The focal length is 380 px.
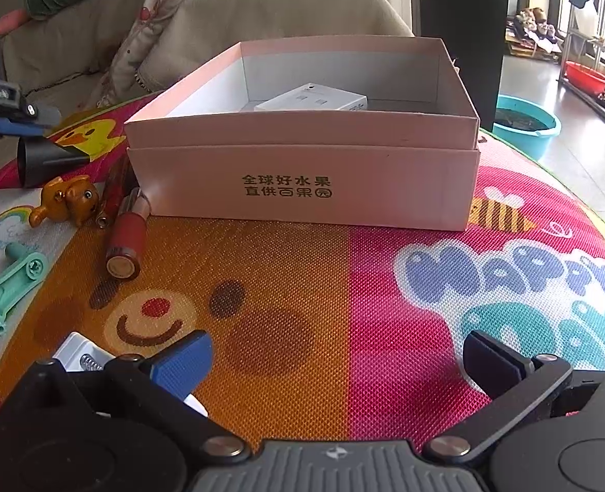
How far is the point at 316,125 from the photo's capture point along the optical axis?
0.179 metres

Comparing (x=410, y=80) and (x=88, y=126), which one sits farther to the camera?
(x=88, y=126)

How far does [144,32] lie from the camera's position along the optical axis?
0.472 meters

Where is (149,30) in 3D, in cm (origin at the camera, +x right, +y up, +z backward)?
(-23.3, 31.4, -47.0)

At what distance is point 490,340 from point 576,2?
8.784 feet

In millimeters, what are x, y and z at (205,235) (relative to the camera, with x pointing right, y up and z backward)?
(-58, 6, -224)

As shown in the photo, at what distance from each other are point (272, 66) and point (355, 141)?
21.8 cm

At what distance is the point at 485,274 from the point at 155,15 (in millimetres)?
545

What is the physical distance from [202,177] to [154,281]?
6.4 cm

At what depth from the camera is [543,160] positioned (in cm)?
127.6

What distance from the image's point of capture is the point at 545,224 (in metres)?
0.202

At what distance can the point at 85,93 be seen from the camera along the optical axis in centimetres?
80.2

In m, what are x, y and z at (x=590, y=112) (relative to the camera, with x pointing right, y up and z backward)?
(1.625, 0.773, -1.639)

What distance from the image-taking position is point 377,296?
0.577ft

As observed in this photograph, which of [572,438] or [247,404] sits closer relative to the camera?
[572,438]

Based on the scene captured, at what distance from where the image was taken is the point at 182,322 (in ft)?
0.579

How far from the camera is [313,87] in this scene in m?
0.324

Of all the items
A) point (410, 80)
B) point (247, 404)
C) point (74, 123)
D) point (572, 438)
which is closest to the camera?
point (572, 438)

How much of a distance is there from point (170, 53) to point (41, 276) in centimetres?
34.5

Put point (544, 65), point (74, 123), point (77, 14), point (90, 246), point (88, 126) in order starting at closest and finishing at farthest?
1. point (90, 246)
2. point (88, 126)
3. point (74, 123)
4. point (77, 14)
5. point (544, 65)

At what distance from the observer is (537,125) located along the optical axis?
1.242 metres

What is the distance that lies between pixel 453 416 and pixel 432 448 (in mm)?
86

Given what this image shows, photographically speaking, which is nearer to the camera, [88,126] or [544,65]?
[88,126]
